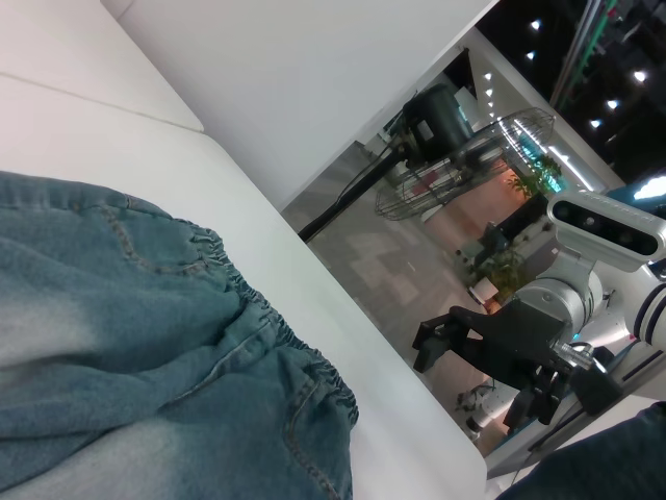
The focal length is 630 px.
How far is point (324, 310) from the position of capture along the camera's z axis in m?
0.739

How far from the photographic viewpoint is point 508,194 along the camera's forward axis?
543.0 cm

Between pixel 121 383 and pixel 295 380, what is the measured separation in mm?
193

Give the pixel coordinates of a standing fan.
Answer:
(467, 156)

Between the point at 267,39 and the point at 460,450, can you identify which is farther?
the point at 267,39

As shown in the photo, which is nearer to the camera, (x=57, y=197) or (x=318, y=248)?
(x=57, y=197)

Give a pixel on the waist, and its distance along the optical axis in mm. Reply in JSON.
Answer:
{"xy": [257, 304], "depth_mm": 525}

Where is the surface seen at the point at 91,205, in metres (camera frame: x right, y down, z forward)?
(-0.168, -0.035, 0.456)

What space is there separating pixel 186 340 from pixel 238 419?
63 millimetres

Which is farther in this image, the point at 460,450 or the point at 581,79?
the point at 581,79

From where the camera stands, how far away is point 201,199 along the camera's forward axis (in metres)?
0.690

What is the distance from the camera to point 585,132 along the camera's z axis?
20.171 feet

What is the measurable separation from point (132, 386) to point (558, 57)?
625.7cm

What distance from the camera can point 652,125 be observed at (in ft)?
18.148

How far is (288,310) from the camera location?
2.137ft

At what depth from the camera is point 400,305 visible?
11.403 ft

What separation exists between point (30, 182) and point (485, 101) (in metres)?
6.361

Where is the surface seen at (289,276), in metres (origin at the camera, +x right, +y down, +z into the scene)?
(-0.042, 0.026, 0.732)

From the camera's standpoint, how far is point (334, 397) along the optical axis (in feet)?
1.652
